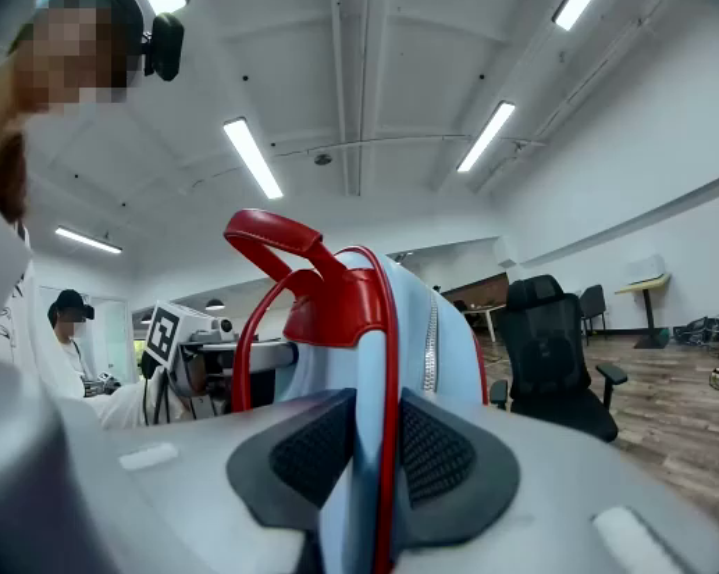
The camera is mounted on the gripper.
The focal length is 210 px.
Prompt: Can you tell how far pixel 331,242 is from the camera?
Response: 3.67 m

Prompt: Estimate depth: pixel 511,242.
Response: 3.63 m

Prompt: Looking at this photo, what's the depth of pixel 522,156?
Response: 2.58 m

